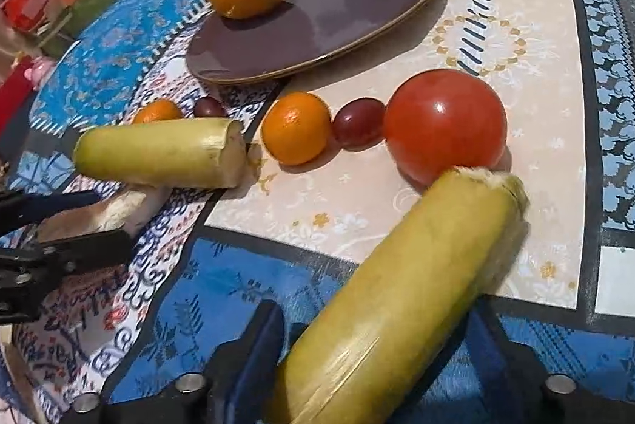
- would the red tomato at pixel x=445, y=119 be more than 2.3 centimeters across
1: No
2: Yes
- 2
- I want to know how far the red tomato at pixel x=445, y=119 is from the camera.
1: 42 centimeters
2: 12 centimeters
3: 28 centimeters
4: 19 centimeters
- 2
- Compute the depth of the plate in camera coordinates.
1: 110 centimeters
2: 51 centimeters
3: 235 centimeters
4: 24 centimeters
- 4
